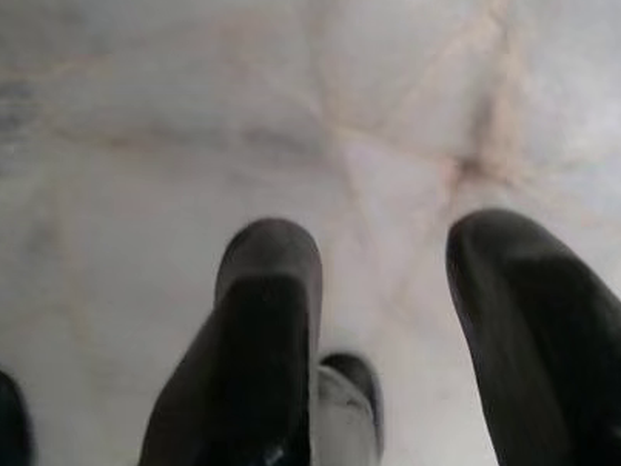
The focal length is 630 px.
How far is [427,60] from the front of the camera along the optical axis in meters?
0.643

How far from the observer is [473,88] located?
0.637m

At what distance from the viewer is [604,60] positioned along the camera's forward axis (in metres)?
0.632

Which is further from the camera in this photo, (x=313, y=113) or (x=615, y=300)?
(x=313, y=113)

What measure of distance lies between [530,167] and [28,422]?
22.56 inches

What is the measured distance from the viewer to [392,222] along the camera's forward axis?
2.079 ft

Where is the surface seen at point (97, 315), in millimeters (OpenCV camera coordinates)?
(-217, 84, 633)

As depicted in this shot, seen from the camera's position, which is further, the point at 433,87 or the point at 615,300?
the point at 433,87

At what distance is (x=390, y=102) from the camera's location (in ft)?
2.106

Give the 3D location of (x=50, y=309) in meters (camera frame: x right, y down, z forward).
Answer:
(-0.267, 0.078, 0.635)

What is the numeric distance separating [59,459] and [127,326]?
14.8 centimetres

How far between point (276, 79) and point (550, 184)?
0.301m

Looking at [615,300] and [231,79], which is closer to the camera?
[615,300]

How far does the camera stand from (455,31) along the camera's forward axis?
2.103 ft

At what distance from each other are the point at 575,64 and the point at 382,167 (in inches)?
8.85

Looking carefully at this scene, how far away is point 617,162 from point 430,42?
0.226 metres

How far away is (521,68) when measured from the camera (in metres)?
0.636

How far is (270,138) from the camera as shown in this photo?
25.30 inches

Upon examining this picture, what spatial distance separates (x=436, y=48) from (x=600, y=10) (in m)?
0.172

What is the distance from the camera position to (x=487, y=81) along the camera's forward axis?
0.636m

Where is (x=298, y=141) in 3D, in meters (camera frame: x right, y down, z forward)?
(-0.013, -0.095, 0.642)
